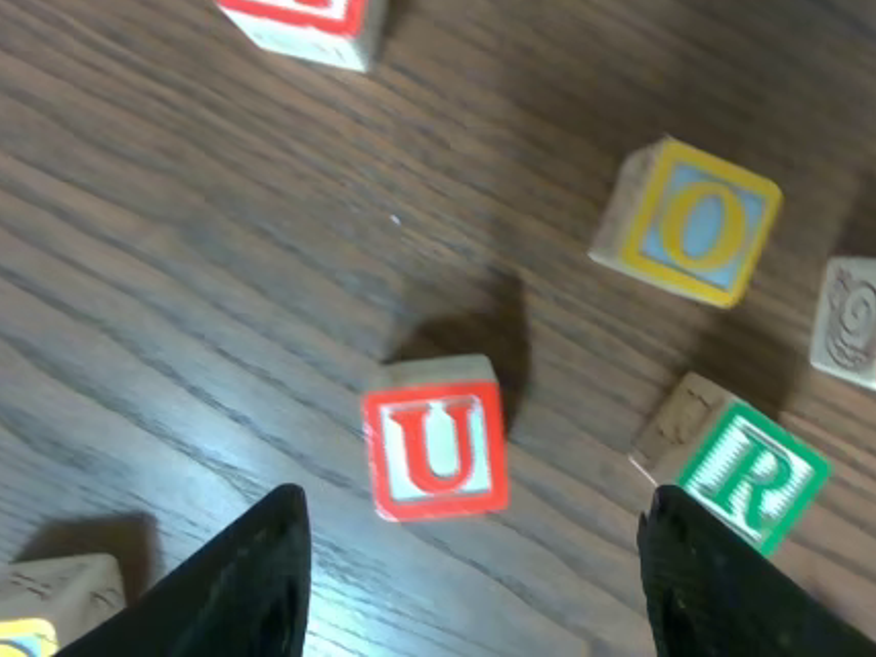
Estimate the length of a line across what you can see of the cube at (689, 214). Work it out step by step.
Actual size ≈ 3.0 cm
Edge pixels: (660, 285), (713, 157)
Apparent size = √((713 − 660)² + (285 − 157)²) = 139 px
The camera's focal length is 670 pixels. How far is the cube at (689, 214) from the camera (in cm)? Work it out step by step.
Distance from the camera = focal length × actual size ÷ apparent size = 670 × 3.0 ÷ 139 = 14.5 cm
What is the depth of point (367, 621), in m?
0.182
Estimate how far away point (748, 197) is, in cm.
14.6
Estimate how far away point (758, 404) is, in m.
0.180
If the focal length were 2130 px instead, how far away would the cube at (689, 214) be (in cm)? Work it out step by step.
Distance from the camera = focal length × actual size ÷ apparent size = 2130 × 3.0 ÷ 139 = 46.0 cm
